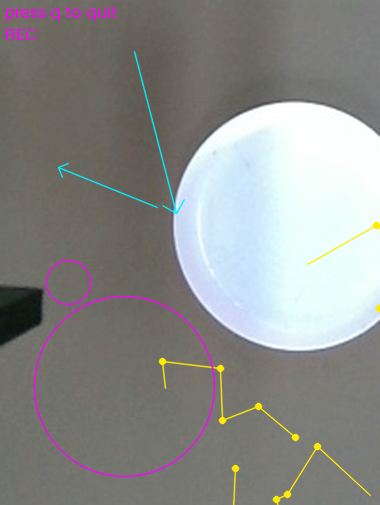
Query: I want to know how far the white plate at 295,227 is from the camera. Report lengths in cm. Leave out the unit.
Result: 56.0
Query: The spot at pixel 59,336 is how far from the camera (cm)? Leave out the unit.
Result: 63.5
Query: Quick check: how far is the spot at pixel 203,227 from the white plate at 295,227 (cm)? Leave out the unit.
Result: 7.1
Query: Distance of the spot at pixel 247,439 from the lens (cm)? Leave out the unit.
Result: 60.4
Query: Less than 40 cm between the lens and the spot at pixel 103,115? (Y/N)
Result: N
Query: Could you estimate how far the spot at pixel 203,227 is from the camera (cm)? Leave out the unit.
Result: 58.0
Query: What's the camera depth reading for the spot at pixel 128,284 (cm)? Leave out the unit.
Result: 61.2
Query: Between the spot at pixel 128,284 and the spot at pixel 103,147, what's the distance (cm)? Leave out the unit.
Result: 11.1
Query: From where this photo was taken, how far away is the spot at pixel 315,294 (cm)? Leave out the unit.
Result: 56.3
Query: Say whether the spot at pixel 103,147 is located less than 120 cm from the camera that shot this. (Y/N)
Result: Y
